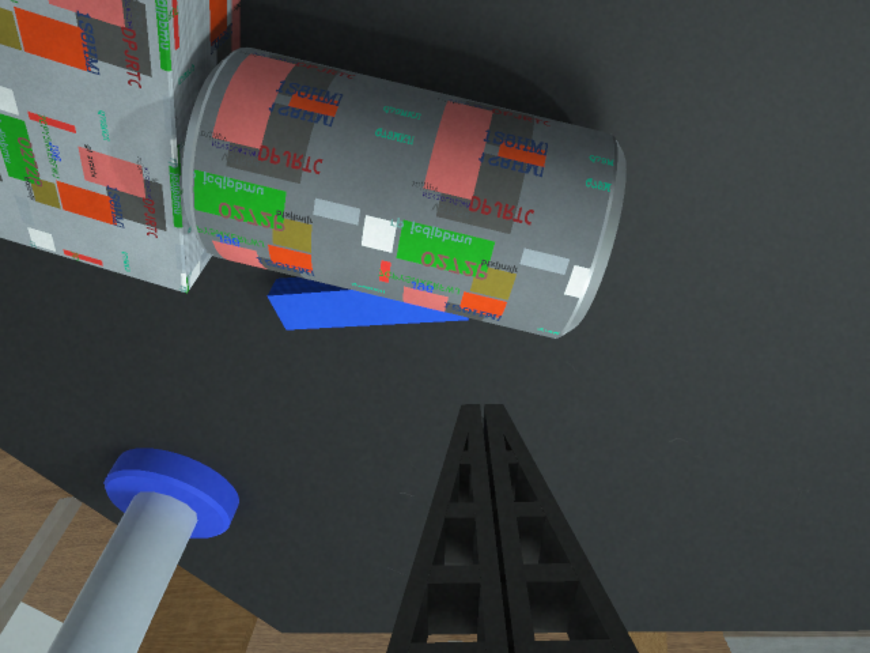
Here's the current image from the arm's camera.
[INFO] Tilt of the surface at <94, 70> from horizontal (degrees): 0 degrees
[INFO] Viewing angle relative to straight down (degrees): 46 degrees
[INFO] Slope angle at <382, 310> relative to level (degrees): 0 degrees
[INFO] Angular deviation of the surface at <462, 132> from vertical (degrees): 16 degrees
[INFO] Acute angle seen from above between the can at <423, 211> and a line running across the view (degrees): 9 degrees
